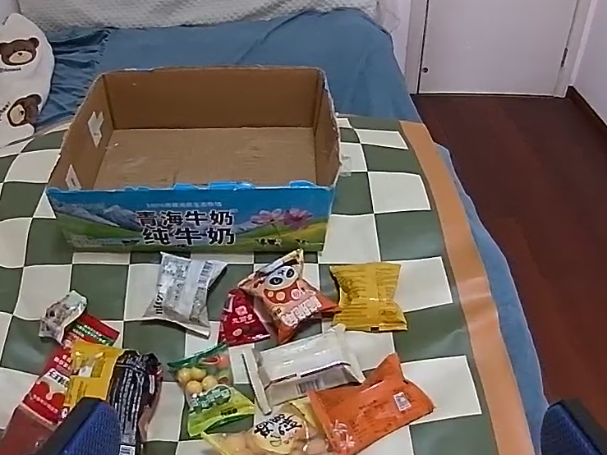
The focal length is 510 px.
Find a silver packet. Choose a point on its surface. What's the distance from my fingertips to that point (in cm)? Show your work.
Where the fingertips would meet: pixel (336, 394), depth ≈ 12.9 cm
Silver packet: pixel (186, 294), depth ≈ 57.7 cm
Forward = object depth - fingertip depth = 57.7 - 12.9 = 44.8 cm
Right of the fingertips ≈ -17.2 cm
Down from the fingertips ≈ 1.0 cm
Total distance = √(forward² + right² + down²) = √(44.8² + (-17.2)² + 1.0²) = 48.0 cm
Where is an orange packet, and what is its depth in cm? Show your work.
Position in the image: (370, 405)
Opposite edges: (320, 429), (413, 382)
Apparent size = √((413 - 320)² + (429 - 382)²) = 104 px
Real size ≈ 10.9 cm
Distance = focal length × real size / apparent size = 510 × 10.9 / 104 = 53.5 cm
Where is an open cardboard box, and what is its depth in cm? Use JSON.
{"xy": [194, 224], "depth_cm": 58.2}
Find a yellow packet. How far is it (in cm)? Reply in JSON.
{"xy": [91, 368], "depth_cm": 51.2}
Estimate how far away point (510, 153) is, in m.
2.034
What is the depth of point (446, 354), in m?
0.553
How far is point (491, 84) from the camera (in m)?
2.326
